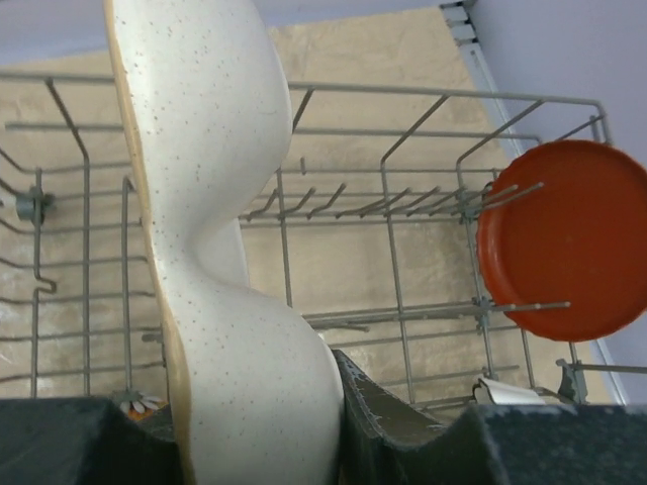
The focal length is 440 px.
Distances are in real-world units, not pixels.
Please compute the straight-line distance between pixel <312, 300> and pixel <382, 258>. 9.2 cm
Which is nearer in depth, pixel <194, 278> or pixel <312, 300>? pixel <194, 278>
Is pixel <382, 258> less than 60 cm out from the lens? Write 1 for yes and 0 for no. 1
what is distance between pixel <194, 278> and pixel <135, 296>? 35.3 cm
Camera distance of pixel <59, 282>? 38.2 cm
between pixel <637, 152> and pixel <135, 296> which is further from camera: pixel <637, 152>
